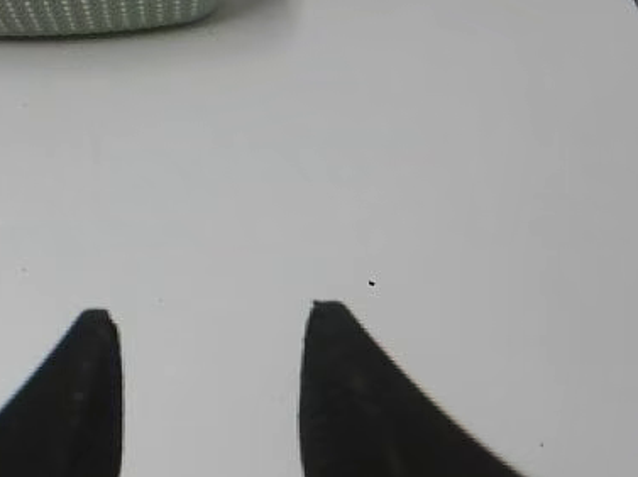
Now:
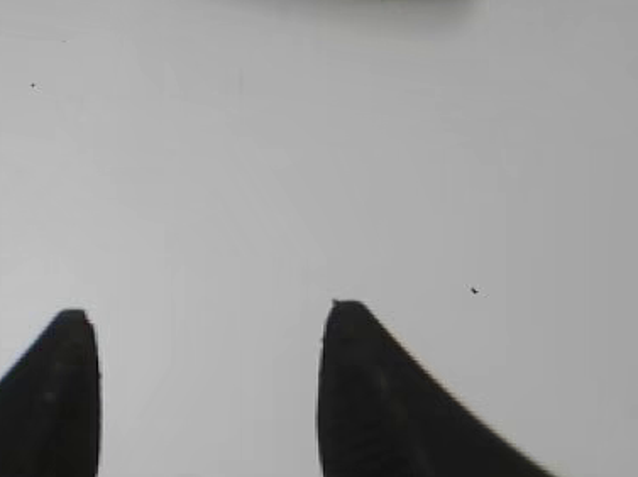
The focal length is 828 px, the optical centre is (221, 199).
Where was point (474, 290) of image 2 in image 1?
[371, 283]
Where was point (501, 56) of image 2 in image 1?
[335, 54]
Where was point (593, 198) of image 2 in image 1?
[455, 163]
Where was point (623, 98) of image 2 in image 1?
[456, 61]
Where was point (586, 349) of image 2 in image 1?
[489, 307]
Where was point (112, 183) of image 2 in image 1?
out of view
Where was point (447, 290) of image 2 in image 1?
[347, 291]
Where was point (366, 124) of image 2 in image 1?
[227, 155]
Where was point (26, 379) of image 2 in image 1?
on the gripper
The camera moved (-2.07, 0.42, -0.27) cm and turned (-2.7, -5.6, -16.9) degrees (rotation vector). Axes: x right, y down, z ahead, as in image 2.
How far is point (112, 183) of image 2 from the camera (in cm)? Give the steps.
Match in image 1: out of view, so can't triangulate
Depth by eye ≈ 40.1 cm
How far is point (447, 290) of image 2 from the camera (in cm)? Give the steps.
Match in image 1: (347, 291)
Lens distortion: small
Corrected for the turn = (347, 291) rotated by (2.7, 5.6, 16.9) degrees = (402, 298)
Shift in x = 402 − 447 = -45 px
Pixels from centre = 402 − 221 = 181 px
Depth = (focal length × move right − pixels from centre × move ahead) ÷ shift = (828 × (-2.07) − 181 × (-0.27)) ÷ (-45) = (-1713.96 − (-48.87)) ÷ (-45) = -1665.09 ÷ (-45) = 37.0 cm
